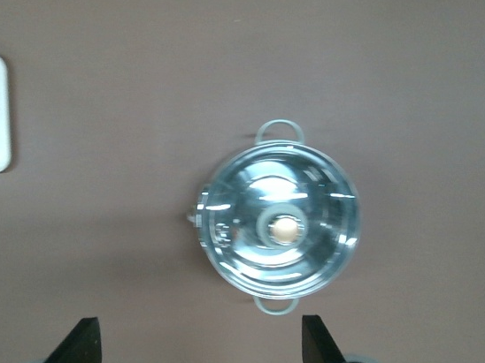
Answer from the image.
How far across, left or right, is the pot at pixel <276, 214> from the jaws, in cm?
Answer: right by 9
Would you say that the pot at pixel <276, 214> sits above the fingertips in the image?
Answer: yes
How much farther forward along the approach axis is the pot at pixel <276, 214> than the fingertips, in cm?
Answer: 31
